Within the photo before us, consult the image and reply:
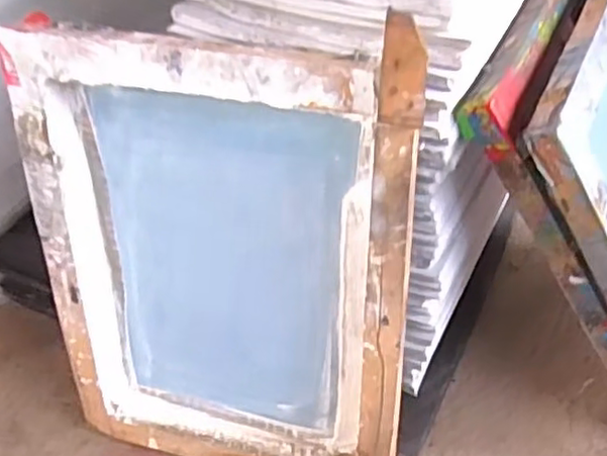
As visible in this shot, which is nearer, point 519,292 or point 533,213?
point 533,213

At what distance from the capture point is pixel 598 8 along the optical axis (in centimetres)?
66.9

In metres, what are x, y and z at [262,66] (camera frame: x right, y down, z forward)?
(-0.032, -0.129, 0.549)

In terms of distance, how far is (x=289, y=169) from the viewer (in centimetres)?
61.6

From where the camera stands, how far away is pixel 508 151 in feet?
1.92

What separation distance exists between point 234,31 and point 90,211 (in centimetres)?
23.3

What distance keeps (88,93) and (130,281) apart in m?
0.21

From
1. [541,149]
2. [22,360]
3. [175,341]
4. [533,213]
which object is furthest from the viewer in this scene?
[22,360]

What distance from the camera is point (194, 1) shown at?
0.67m

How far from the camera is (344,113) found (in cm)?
54.3

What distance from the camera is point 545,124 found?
0.54 m

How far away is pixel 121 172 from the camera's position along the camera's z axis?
0.68 m

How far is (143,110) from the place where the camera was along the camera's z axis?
63.7cm

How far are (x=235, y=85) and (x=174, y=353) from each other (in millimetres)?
347

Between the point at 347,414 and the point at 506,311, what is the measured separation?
308 mm

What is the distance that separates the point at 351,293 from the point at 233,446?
0.805 ft

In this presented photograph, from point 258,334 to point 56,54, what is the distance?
33.2 centimetres

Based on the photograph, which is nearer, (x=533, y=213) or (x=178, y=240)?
(x=533, y=213)

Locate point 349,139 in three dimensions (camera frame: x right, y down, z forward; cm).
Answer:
(4.1, -7.6, 58.1)

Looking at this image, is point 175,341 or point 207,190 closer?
point 207,190

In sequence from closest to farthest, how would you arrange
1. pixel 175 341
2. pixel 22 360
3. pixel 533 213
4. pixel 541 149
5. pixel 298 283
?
pixel 541 149, pixel 533 213, pixel 298 283, pixel 175 341, pixel 22 360

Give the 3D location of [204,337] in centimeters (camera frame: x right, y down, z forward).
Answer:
(-10.9, 12.1, 75.2)

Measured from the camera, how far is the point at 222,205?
662mm
